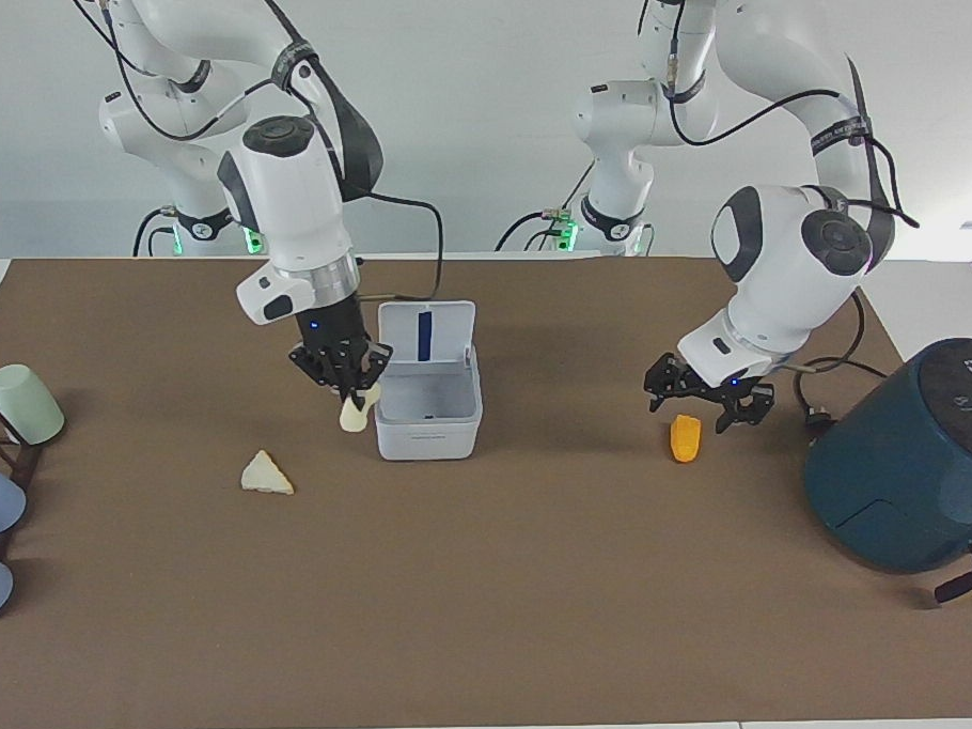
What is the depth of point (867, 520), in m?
0.86
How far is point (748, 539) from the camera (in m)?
0.93
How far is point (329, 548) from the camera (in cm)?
90.8
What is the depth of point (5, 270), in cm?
120.7
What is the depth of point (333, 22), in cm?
149.8
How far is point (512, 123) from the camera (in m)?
1.73
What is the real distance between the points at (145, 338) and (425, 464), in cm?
53.0
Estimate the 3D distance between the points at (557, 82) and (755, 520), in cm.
118.5
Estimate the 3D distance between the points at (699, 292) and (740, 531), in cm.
46.8
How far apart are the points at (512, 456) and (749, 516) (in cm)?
34.7
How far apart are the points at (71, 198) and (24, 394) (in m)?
1.15
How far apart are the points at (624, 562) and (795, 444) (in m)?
0.36
